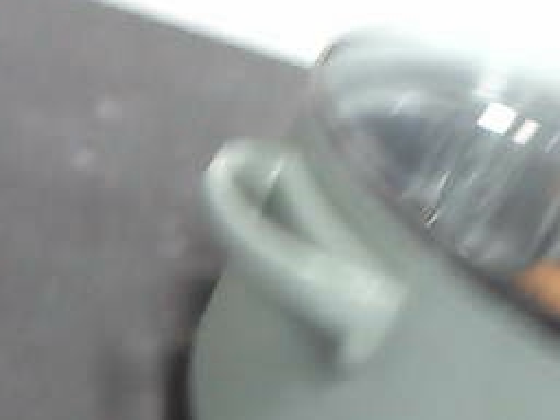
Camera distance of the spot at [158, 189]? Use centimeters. 55 cm
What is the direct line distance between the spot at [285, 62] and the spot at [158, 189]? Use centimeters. 31 cm
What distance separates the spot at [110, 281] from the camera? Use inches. 18 in
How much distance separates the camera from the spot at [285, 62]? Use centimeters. 83 cm
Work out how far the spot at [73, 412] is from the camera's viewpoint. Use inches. 14 in
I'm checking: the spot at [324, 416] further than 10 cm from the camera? yep
